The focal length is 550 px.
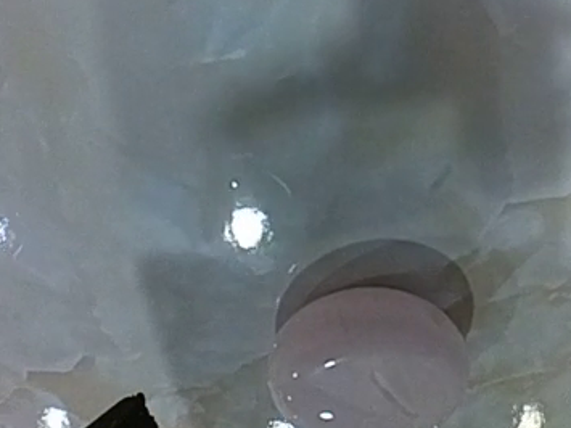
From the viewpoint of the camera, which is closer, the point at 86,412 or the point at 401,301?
the point at 401,301

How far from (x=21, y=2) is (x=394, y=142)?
86 mm

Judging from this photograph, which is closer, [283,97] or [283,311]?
[283,97]

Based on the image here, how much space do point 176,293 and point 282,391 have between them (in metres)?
0.035

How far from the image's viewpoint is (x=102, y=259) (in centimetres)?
13.3

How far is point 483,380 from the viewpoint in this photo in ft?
0.484

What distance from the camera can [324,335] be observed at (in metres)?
0.122

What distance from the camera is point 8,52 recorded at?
10.8 centimetres

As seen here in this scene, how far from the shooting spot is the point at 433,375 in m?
0.123

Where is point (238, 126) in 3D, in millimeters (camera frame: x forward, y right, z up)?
(113, -10, 18)

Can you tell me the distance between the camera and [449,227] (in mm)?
122

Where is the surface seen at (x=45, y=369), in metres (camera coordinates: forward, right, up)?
(0.156, -0.075, -0.049)

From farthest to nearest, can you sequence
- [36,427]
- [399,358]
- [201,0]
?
[36,427], [399,358], [201,0]

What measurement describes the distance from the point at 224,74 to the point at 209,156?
0.018 metres

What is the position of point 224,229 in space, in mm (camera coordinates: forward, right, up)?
(126, -14, -4)

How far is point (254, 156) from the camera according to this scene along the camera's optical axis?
117 mm

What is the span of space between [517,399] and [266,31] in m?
0.129

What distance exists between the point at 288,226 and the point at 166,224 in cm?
2.9

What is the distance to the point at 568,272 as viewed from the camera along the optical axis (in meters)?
0.128

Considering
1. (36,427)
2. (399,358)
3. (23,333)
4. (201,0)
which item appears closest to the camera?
(201,0)

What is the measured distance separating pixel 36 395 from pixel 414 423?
4.68 inches

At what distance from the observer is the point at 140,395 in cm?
15.7

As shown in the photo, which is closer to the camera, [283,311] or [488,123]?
[488,123]
